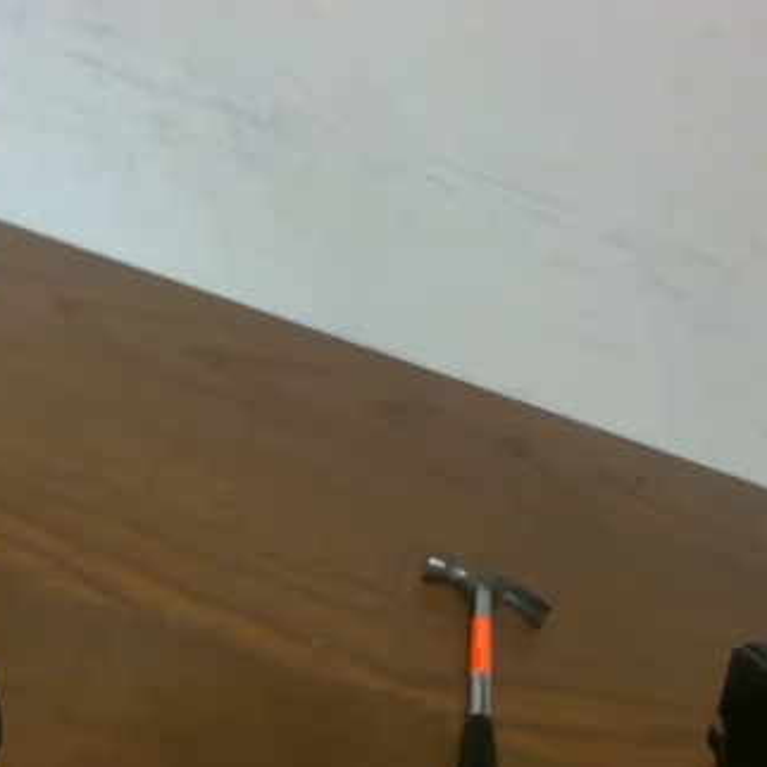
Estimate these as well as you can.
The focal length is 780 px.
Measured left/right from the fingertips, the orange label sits 64mm right.
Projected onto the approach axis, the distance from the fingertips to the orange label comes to 225mm.
